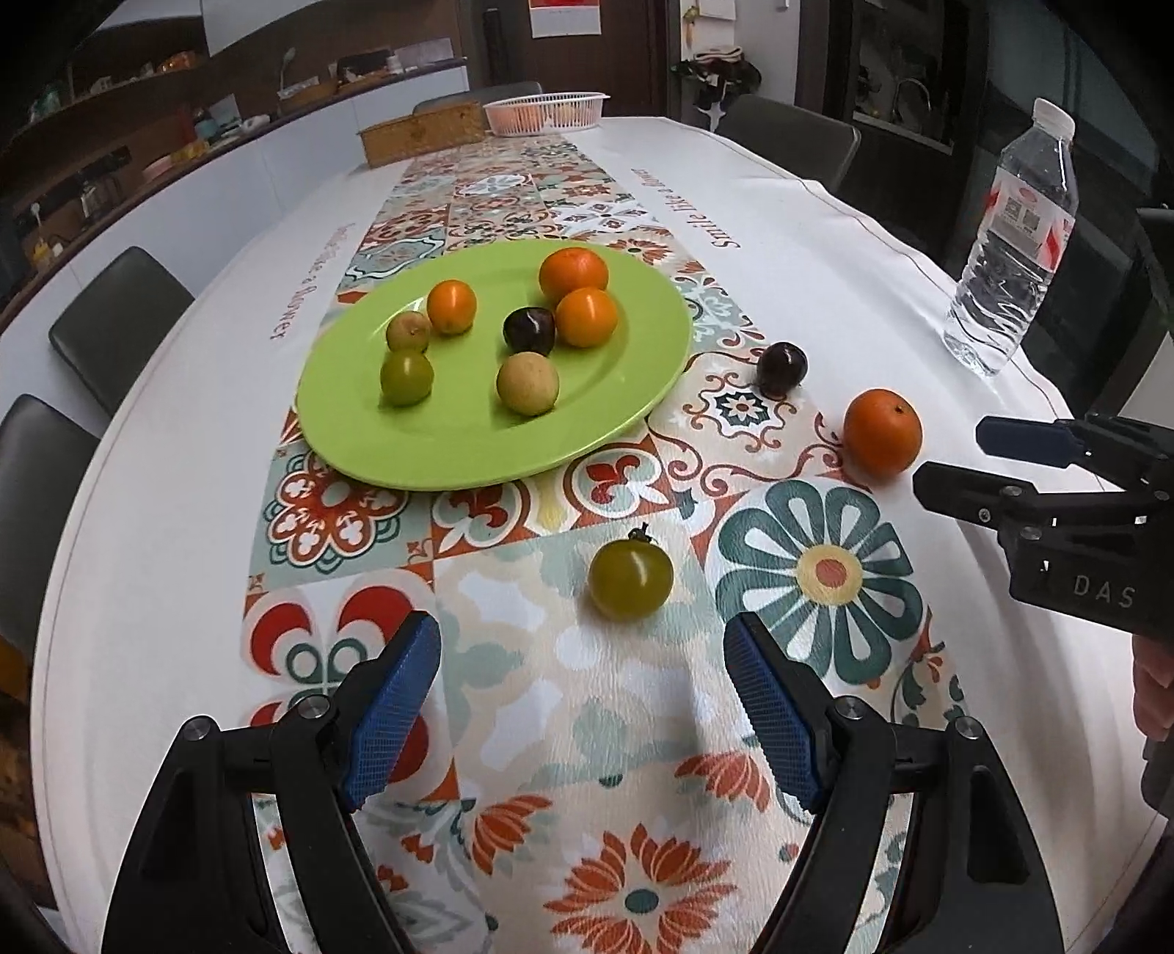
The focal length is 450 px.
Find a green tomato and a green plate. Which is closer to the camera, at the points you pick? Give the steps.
Green tomato: pixel (632, 578), depth ≈ 13.7 cm
Green plate: pixel (367, 434), depth ≈ 19.1 cm
Compare the depths: 13.7 < 19.1
Closer to the camera: green tomato
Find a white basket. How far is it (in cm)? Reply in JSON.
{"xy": [547, 114], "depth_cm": 65.0}
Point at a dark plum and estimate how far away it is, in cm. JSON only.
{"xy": [782, 369], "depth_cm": 19.7}
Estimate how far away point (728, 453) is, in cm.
18.9
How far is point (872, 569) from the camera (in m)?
0.15
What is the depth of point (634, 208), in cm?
36.4
